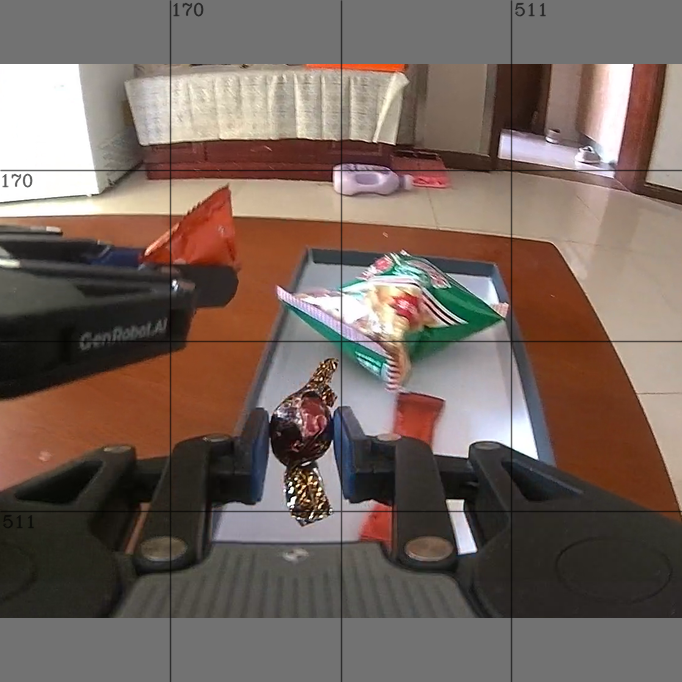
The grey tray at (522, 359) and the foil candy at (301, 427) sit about 0.22 m from each other.
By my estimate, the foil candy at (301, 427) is 0.13 m from the camera.
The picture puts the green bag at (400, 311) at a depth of 0.27 m.
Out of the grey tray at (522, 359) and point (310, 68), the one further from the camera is point (310, 68).
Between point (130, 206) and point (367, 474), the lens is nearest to point (367, 474).
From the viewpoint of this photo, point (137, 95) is 1.68 m away.
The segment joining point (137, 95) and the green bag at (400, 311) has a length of 2.00 m.
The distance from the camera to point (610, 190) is 2.15 m.
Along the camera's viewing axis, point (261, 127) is 1.77 m out.
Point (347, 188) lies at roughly 1.76 m from the camera.
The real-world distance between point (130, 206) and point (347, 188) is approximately 0.91 m.
